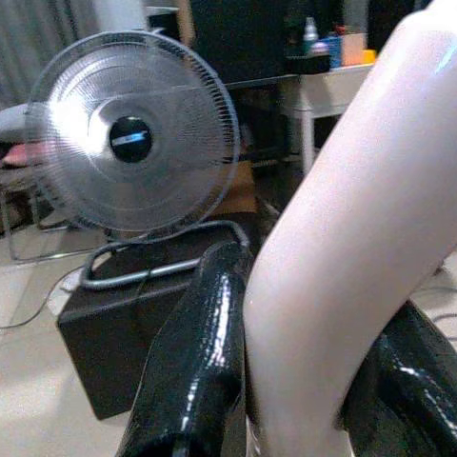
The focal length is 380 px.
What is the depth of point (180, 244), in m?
0.913
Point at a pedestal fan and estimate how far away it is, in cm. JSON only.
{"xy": [130, 132], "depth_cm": 75.6}
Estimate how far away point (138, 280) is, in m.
0.815
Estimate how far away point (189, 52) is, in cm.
77.9
